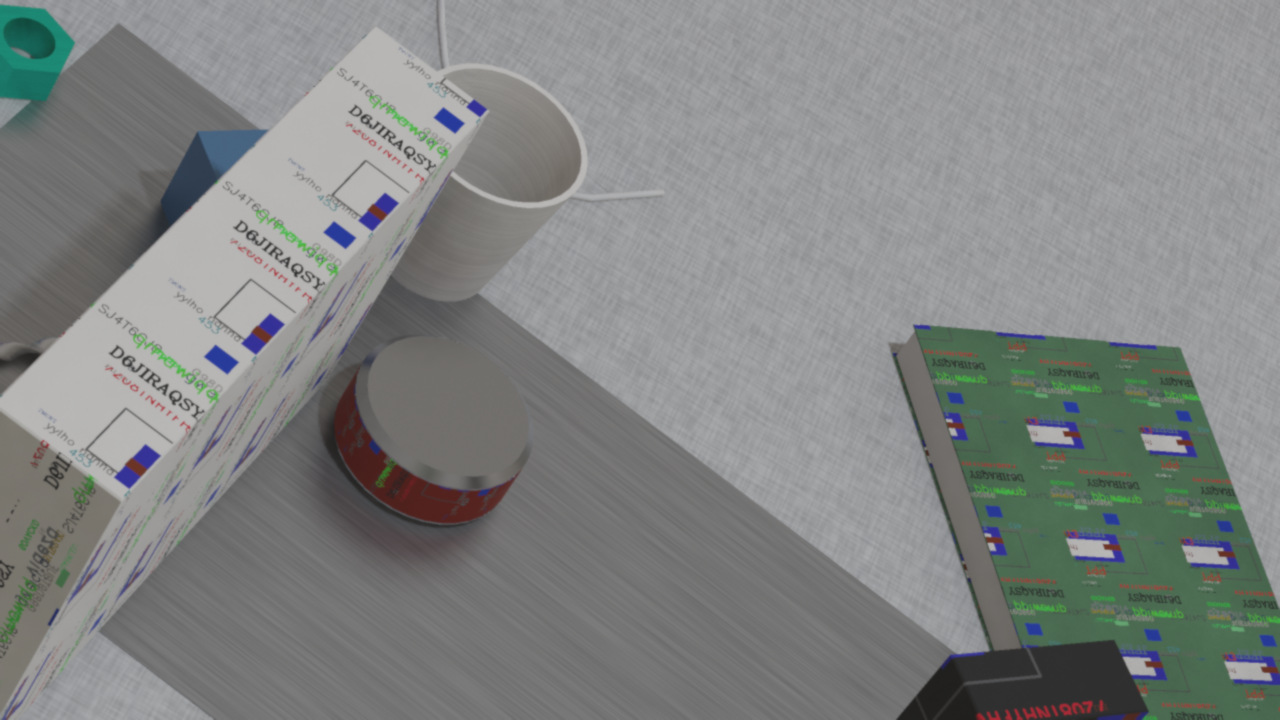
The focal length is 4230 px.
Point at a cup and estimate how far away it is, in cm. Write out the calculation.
Position in the image: (505, 180)
Endpoints: (471, 296), (522, 76)
Size in pixels = sqrt((522 - 471)^2 + (296 - 76)^2) = 226 px
True size ≈ 10.4 cm
Distance from the camera = focal length * true size / size in pixels = 4230 * 10.4 / 226 = 194.7 cm
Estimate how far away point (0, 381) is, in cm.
181.2
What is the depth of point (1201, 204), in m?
2.23
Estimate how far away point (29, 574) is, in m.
1.59
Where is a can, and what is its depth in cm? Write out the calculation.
Position in the image: (433, 429)
Endpoints: (354, 376), (512, 482)
Size in pixels = sqrt((512 - 354)^2 + (482 - 376)^2) = 190 px
True size ≈ 8.3 cm
Distance from the camera = focal length * true size / size in pixels = 4230 * 8.3 / 190 = 184.8 cm
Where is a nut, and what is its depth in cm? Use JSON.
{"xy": [36, 42], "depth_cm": 193.3}
